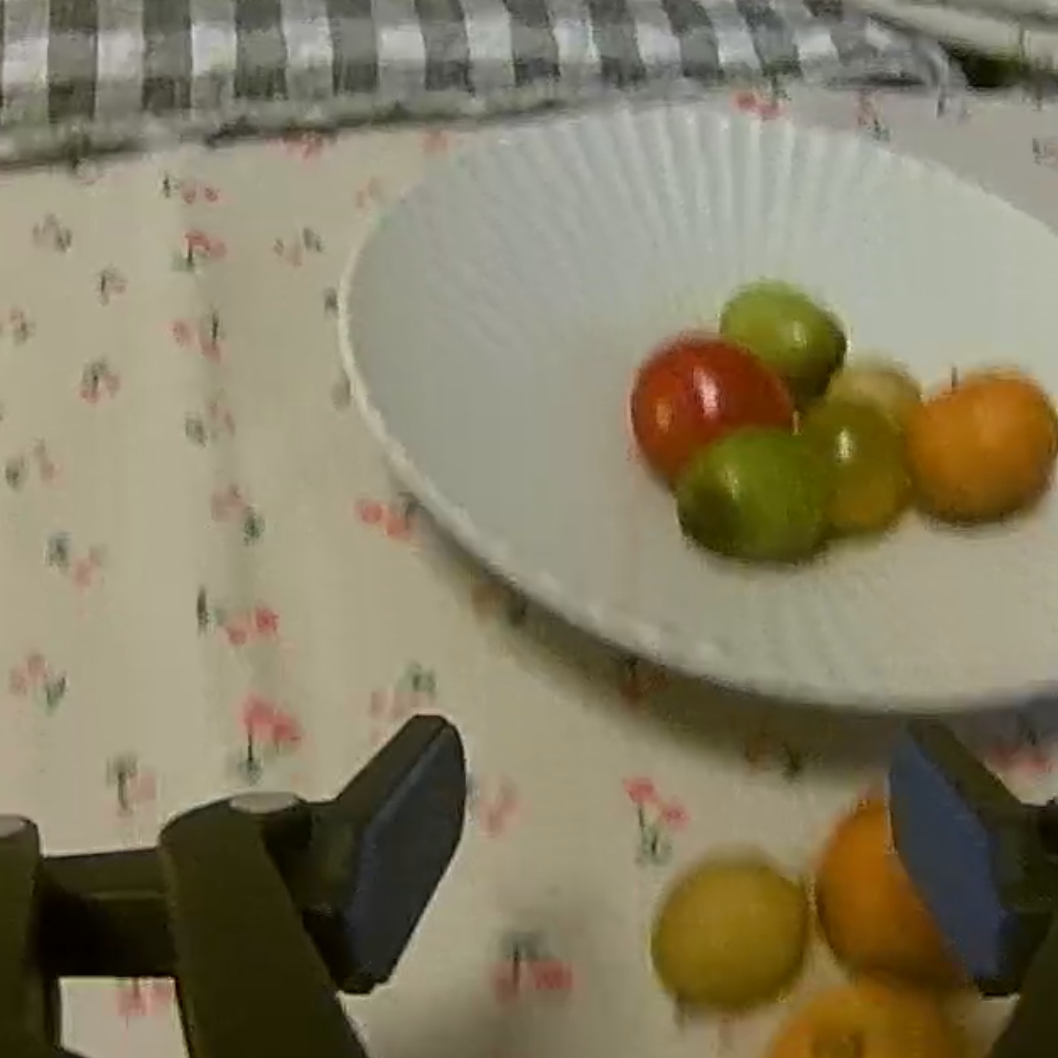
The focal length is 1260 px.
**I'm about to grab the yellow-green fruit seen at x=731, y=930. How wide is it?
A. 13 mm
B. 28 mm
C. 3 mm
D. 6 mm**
B

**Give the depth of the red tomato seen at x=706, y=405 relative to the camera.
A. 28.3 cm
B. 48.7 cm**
A

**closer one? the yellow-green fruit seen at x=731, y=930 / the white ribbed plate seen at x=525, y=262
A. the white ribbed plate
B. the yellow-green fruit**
B

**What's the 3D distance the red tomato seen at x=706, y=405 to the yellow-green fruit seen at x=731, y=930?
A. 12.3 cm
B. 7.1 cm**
A

